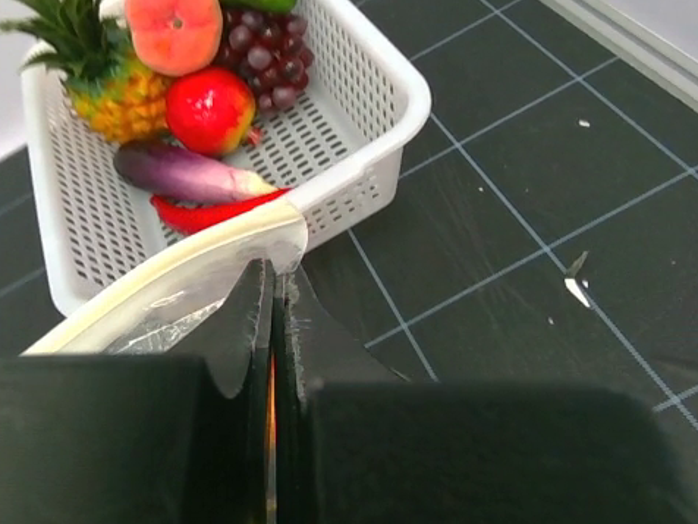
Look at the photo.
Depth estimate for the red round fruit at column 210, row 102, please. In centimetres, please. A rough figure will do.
roughly 46 centimetres
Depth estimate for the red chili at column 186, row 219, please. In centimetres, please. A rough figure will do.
roughly 45 centimetres
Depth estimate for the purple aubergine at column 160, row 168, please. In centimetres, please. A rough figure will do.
roughly 47 centimetres
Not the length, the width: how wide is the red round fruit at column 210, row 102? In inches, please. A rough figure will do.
roughly 3 inches
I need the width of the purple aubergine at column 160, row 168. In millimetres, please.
roughly 38 millimetres
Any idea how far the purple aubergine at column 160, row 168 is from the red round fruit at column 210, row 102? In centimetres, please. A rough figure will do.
roughly 7 centimetres
